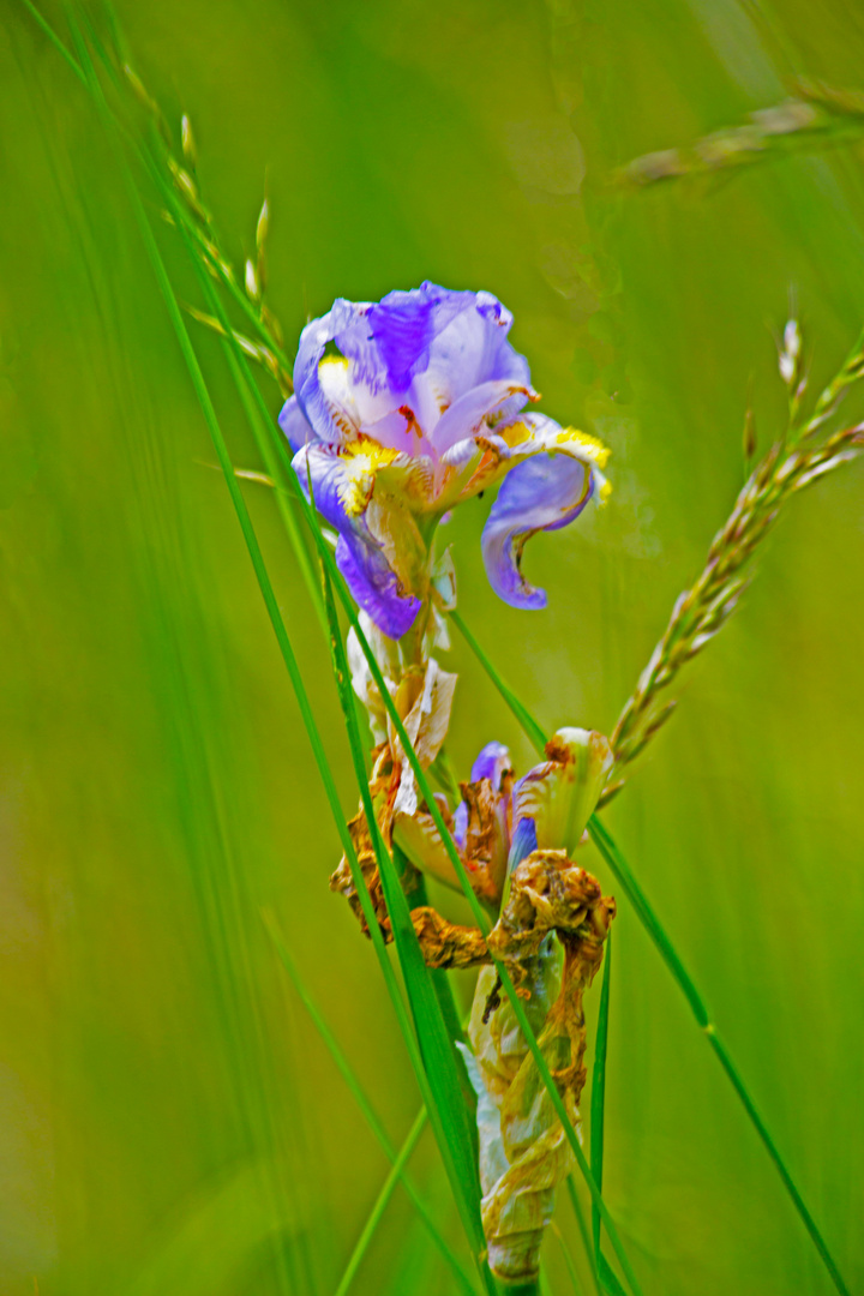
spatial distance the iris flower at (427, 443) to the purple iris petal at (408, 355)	1.9 centimetres
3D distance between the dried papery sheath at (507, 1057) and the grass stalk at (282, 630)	9.7 centimetres
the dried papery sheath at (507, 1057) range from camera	21.5 centimetres
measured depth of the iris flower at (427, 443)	23.8 centimetres
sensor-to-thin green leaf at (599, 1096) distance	22.1 centimetres
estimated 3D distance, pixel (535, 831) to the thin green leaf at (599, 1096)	5.6 centimetres
